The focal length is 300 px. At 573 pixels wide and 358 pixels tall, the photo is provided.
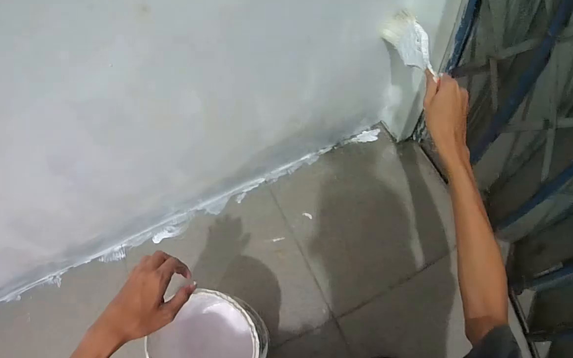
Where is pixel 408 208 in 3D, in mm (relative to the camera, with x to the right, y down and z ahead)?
(286, 65, 663)

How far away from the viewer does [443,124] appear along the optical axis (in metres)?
0.36

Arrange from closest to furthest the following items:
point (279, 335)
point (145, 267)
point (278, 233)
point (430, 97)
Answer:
point (145, 267), point (430, 97), point (279, 335), point (278, 233)

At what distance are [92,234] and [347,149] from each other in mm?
641

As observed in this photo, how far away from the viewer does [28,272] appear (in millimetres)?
569

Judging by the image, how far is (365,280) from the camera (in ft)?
1.97

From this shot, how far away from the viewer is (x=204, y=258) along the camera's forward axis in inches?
25.23

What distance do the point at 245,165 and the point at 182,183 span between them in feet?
0.47

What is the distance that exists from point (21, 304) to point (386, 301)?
1001mm

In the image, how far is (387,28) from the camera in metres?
0.49

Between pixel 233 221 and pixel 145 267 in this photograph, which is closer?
pixel 145 267

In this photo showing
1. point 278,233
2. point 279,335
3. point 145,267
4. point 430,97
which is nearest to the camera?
point 145,267

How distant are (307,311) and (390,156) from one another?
0.42 m

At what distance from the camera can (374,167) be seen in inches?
28.16

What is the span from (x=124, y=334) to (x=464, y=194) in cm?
43.3

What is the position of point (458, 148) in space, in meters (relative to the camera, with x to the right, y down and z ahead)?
(0.229, -0.042, 0.354)

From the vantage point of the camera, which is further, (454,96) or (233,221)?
(233,221)

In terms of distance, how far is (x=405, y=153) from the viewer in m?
0.74

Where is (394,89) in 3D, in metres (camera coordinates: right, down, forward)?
(0.252, -0.205, 0.647)

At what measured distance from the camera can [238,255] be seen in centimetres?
64.2

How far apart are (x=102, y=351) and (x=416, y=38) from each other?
612 mm

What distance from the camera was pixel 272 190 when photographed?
2.332ft

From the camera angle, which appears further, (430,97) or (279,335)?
(279,335)
